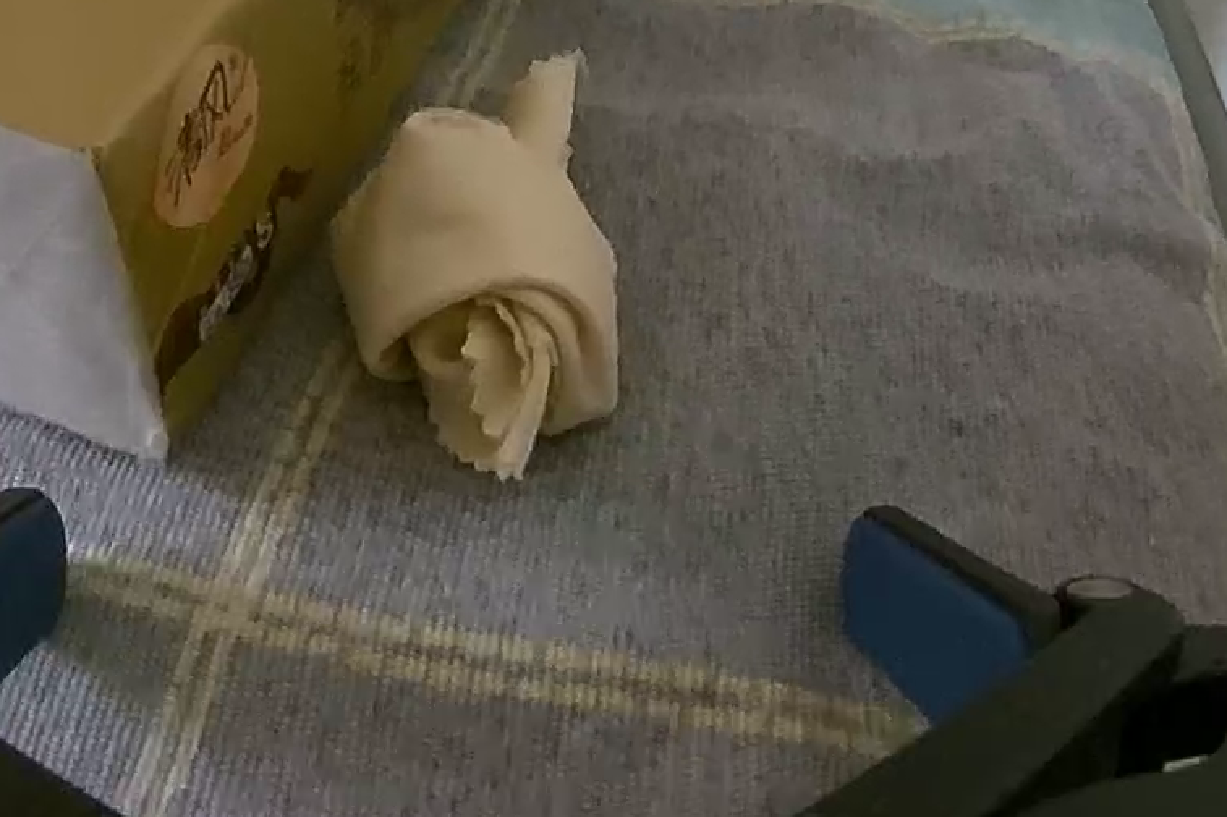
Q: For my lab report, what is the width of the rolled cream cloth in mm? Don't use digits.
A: Thirty-eight millimetres
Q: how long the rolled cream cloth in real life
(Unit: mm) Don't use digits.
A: Fifty-three millimetres
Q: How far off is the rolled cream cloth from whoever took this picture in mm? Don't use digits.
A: One hundred fifty millimetres
